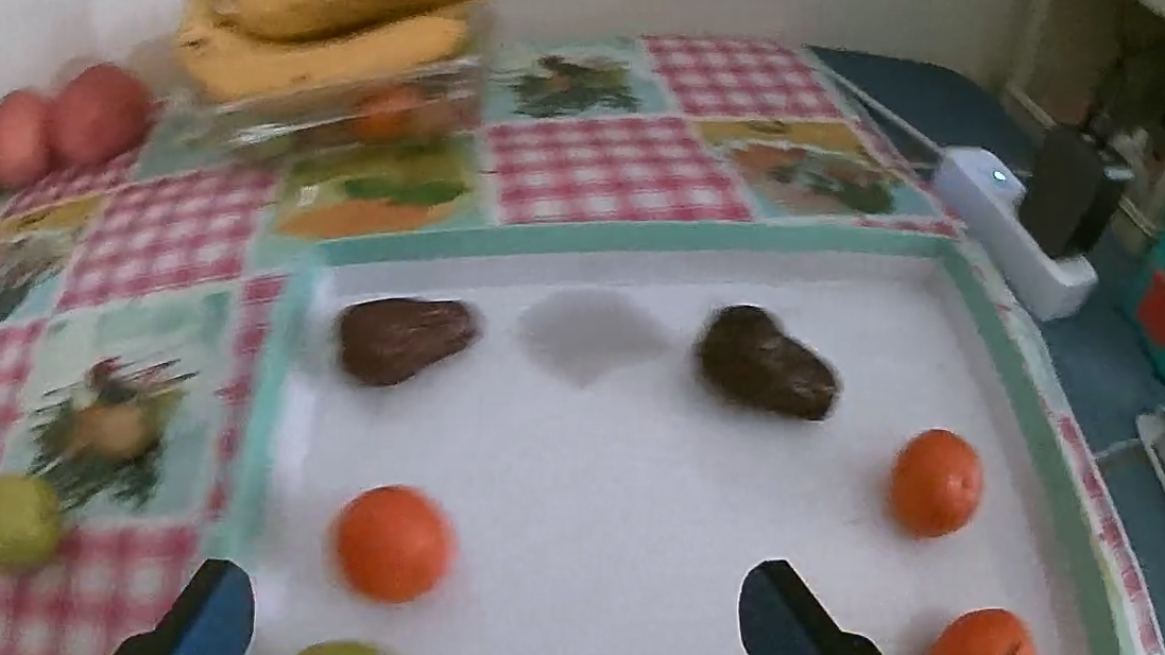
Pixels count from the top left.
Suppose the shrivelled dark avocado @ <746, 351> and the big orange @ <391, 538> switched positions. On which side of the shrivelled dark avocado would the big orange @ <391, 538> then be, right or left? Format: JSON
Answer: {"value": "right"}
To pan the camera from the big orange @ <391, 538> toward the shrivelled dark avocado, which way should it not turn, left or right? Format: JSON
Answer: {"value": "left"}
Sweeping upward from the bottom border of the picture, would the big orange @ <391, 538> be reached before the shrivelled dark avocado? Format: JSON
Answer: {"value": "yes"}
